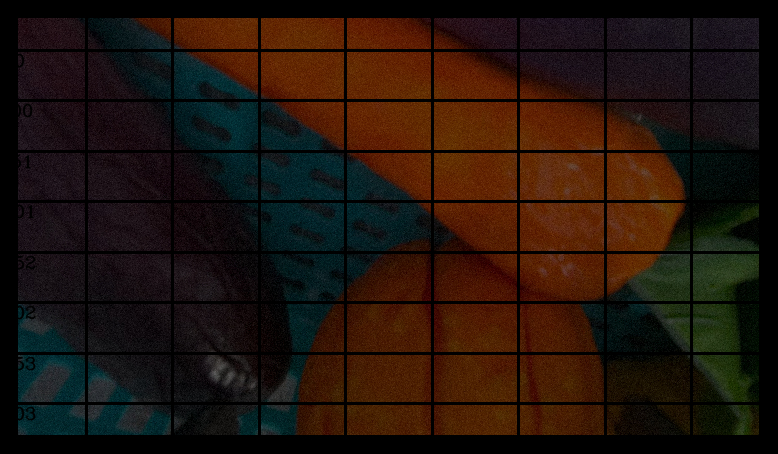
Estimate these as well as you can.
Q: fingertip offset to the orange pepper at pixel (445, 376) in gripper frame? The move is 0.004 m right, 0.025 m up and 0.010 m back.
